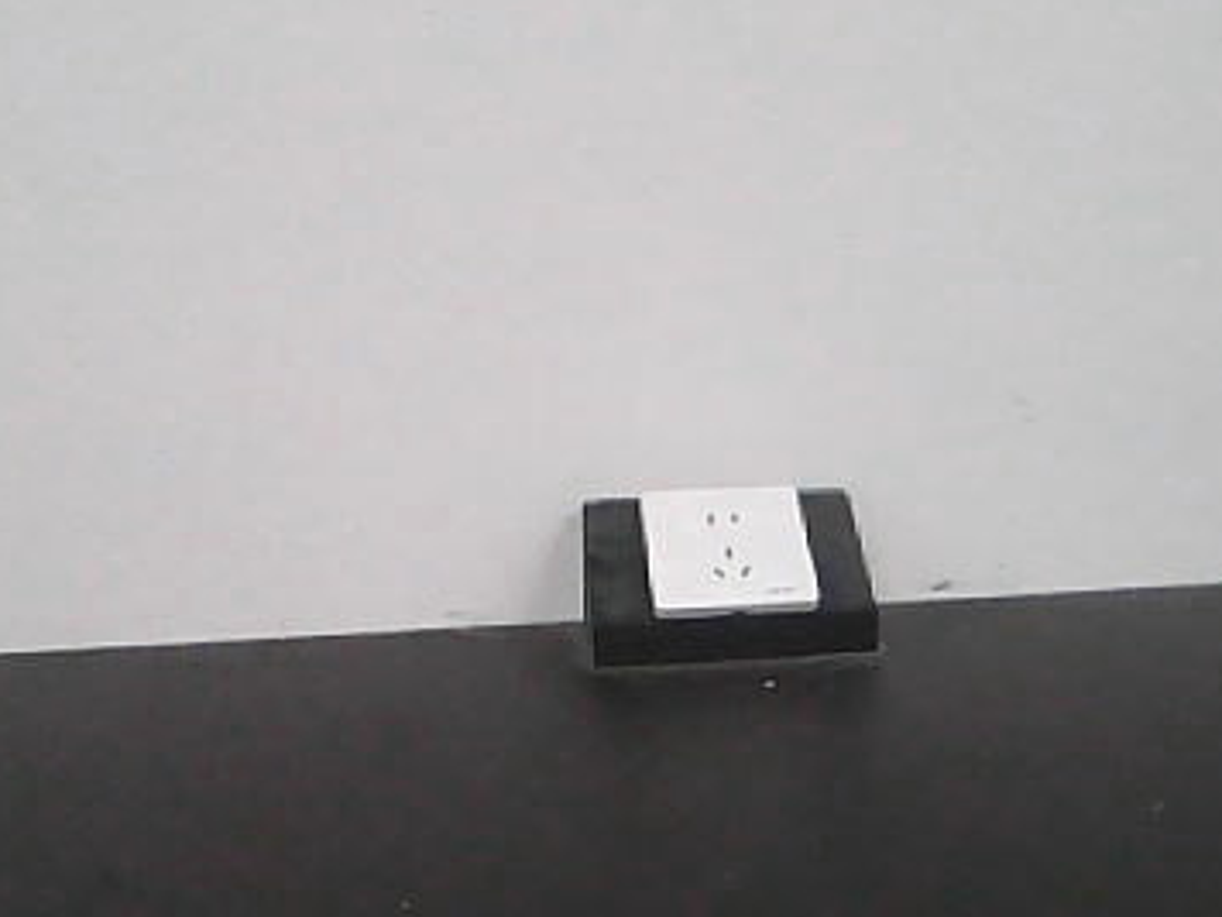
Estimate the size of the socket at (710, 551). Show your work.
Actual size ≈ 8.5 cm
Edge pixels: (645, 555), (806, 547)
Size in pixels = sqrt((806 - 645)^2 + (555 - 547)^2) = 161 px
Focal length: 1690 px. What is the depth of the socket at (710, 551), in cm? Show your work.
Depth = focal length * actual size / size in pixels = 1690 * 8.5 / 161 = 89.2 cm
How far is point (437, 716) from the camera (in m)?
0.795
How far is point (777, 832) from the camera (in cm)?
65.7
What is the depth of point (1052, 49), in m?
0.876
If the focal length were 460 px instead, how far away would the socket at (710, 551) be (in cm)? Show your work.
Depth = focal length * actual size / size in pixels = 460 * 8.5 / 161 = 24.3 cm
